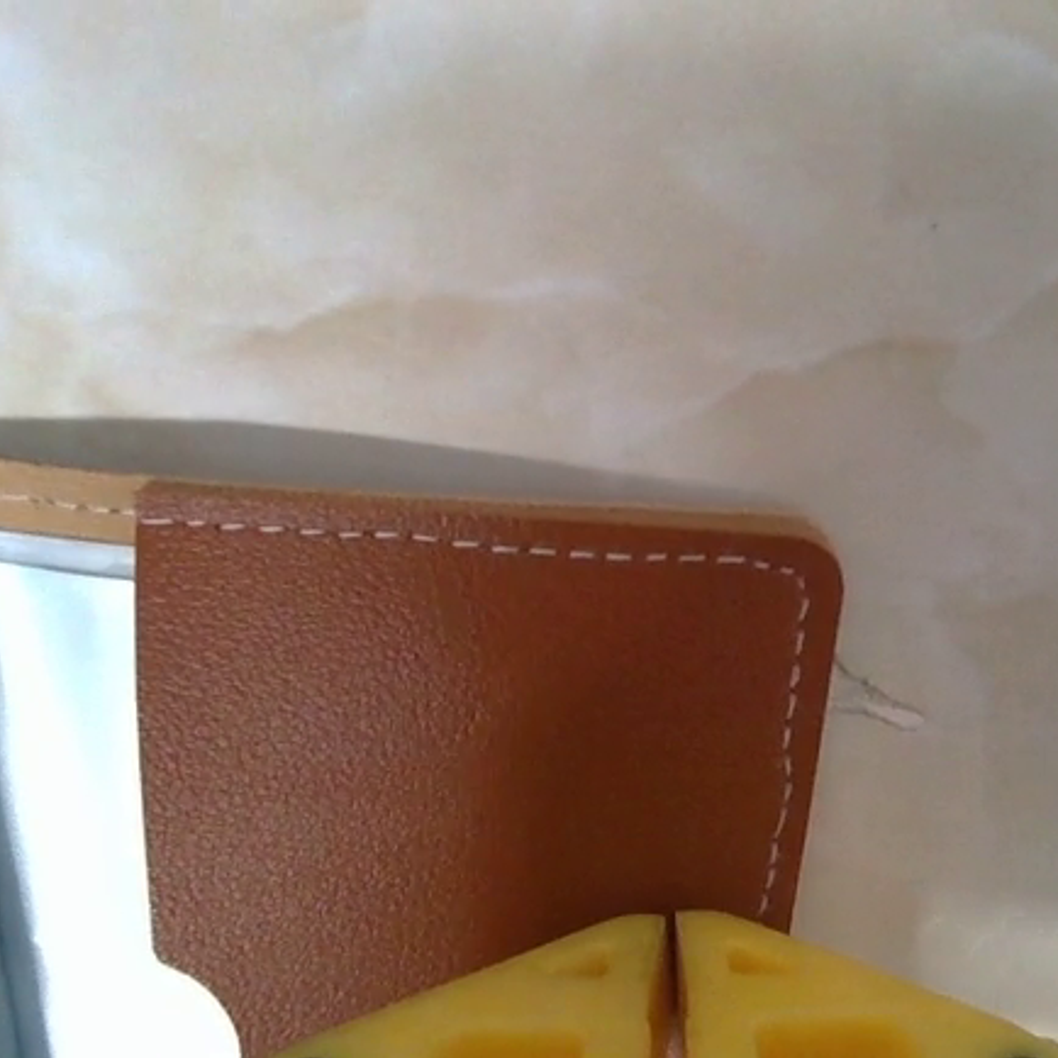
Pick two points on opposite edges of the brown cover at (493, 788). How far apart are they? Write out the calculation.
Real size ≈ 6.0 cm
Edges: (145, 770), (807, 805)
Size in pixels = sqrt((807 - 145)^2 + (805 - 770)^2) = 663 px
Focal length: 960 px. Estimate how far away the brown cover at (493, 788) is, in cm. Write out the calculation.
Depth = focal length * real size / size in pixels = 960 * 6.0 / 663 = 8.7 cm
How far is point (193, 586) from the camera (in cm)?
8.0
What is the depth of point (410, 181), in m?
0.075
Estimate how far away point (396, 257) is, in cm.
7.6
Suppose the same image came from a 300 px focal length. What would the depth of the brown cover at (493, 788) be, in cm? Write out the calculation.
Depth = focal length * real size / size in pixels = 300 * 6.0 / 663 = 2.7 cm
